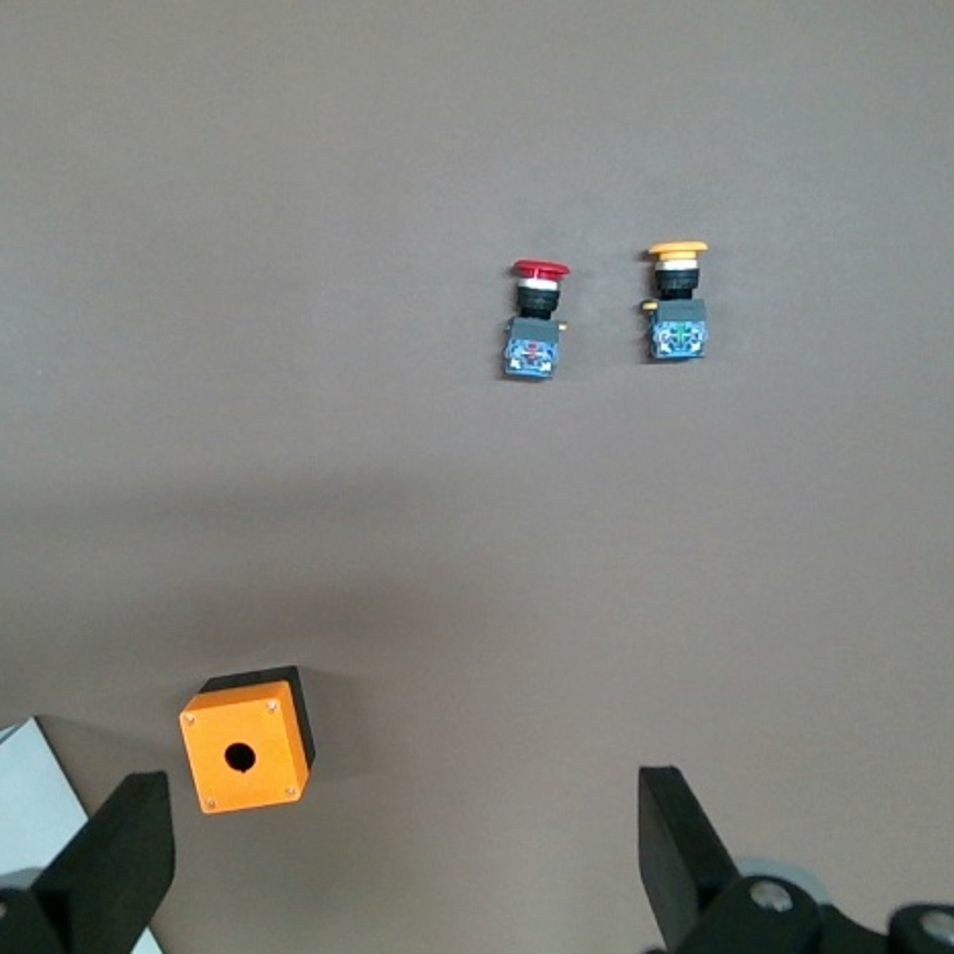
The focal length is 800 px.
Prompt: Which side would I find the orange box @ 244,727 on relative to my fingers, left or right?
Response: left

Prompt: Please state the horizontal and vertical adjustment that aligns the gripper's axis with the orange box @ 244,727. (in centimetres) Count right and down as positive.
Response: -13, 15

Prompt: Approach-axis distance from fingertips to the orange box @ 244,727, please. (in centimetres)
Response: 37

